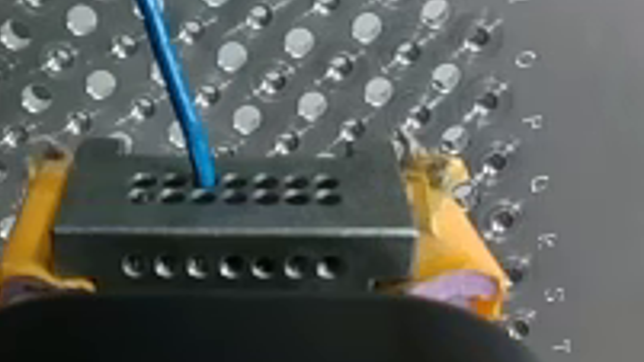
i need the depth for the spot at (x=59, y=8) About 267 mm from the camera.
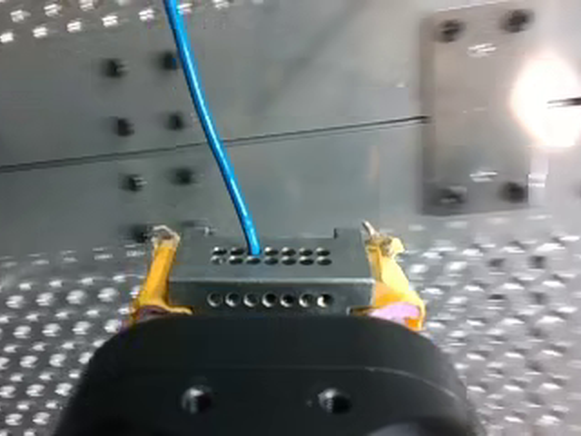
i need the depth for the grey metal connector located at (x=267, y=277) About 118 mm from the camera.
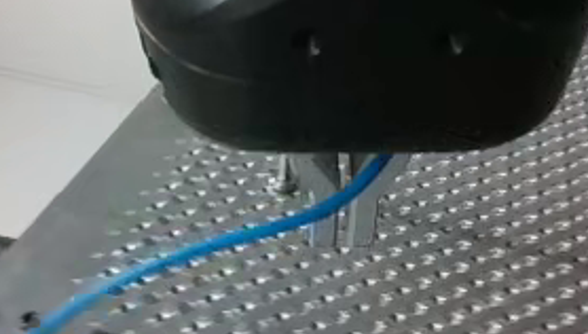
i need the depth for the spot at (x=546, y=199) About 435 mm from the camera.
